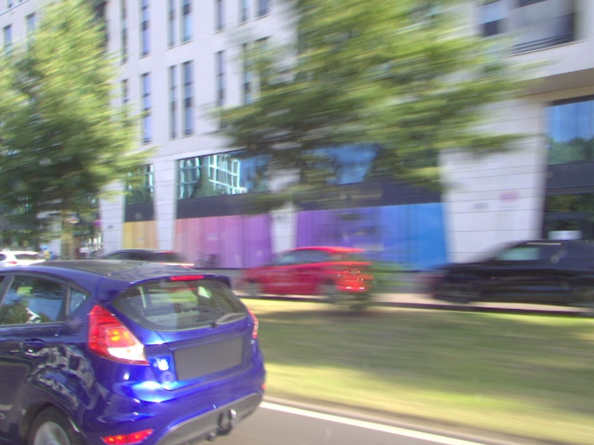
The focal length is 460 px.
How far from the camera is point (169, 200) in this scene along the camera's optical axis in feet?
101

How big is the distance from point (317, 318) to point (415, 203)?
14.3 m

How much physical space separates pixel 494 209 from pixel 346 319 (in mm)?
13715

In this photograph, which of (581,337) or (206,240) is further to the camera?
(206,240)

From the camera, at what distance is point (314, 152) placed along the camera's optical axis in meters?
8.26

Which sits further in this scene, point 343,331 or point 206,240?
point 206,240

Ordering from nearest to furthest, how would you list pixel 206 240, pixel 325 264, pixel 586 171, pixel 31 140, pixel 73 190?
pixel 325 264 < pixel 31 140 < pixel 73 190 < pixel 586 171 < pixel 206 240

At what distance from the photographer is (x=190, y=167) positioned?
30.1 metres

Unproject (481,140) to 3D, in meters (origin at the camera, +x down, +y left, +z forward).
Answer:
(-1.42, -3.36, 8.48)

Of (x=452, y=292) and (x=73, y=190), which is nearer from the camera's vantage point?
(x=452, y=292)

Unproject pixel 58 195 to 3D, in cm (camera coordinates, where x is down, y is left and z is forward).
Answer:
(-81, 767, 1514)

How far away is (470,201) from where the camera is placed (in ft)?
67.3

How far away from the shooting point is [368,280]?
873 cm

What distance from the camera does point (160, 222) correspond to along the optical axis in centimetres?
3132

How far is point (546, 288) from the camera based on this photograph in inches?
354

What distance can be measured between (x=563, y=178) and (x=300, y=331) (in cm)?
1557

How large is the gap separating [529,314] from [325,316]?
172 inches

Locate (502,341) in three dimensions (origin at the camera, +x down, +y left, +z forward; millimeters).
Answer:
(1728, -3093, 6828)

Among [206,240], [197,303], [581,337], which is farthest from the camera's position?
[206,240]

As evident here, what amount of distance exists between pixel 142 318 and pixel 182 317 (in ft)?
0.71

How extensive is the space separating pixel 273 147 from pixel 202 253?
21213 millimetres

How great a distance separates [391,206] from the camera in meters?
22.7

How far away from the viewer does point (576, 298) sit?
8.82m
